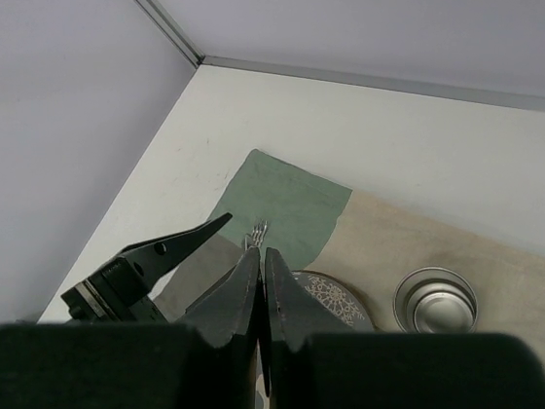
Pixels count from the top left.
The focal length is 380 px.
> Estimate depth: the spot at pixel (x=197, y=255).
Around 24.9 in.
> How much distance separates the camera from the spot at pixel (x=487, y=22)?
It's 17.5 in away.
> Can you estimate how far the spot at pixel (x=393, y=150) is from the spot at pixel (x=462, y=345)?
approx 21.6 in
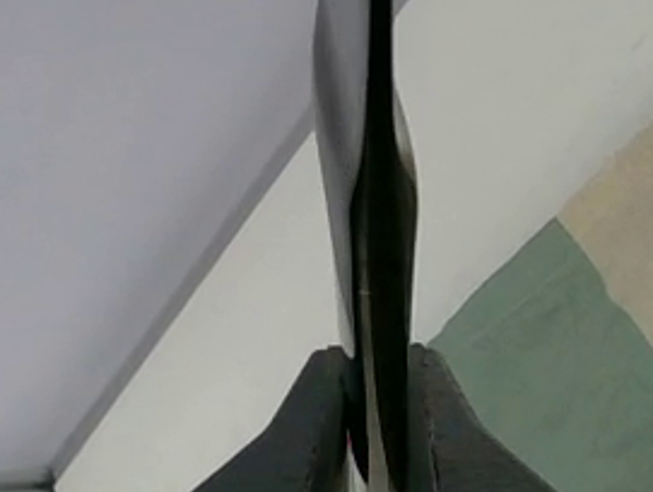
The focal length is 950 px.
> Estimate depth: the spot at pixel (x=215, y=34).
Around 21.7 in.
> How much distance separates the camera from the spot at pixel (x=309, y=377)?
It's 4.9 in away.
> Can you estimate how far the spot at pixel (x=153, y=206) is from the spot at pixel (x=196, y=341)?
approx 3.9 in
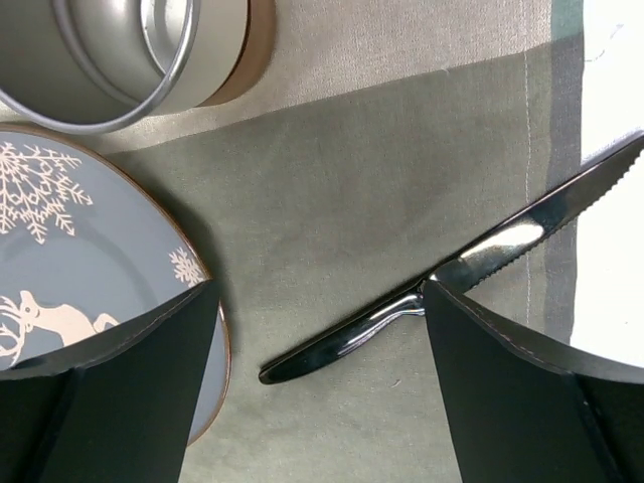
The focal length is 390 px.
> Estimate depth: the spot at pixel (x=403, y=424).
Around 8.5 in.
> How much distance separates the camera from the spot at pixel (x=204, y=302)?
It's 5.3 in away.
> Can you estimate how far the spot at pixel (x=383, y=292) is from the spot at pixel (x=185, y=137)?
approx 4.7 in
